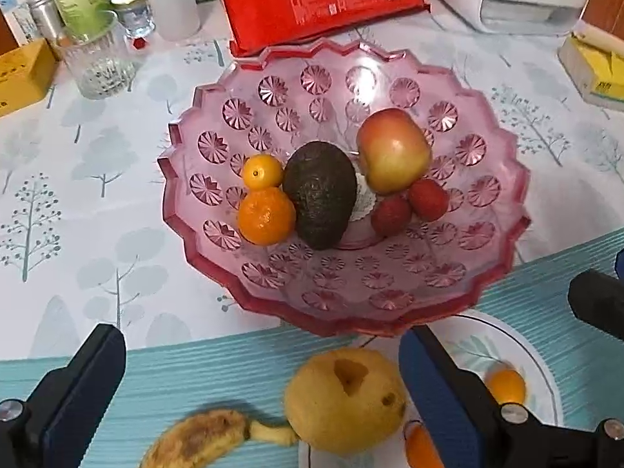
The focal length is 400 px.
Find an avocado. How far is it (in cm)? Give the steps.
Location: (318, 182)
Edge pixels: (307, 144), (338, 241)
Apparent span = sqrt((338 - 307)**2 + (241 - 144)**2) = 102 px
True span ~ 7.6 cm
Distance = focal length * true span / apparent span = 400 * 7.6 / 102 = 29.8 cm
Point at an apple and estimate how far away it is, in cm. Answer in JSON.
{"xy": [394, 149], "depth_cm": 28.1}
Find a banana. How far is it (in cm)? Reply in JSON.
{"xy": [200, 438], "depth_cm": 21.8}
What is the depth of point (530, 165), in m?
0.33
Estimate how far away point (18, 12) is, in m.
0.47
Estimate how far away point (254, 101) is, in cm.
34.5
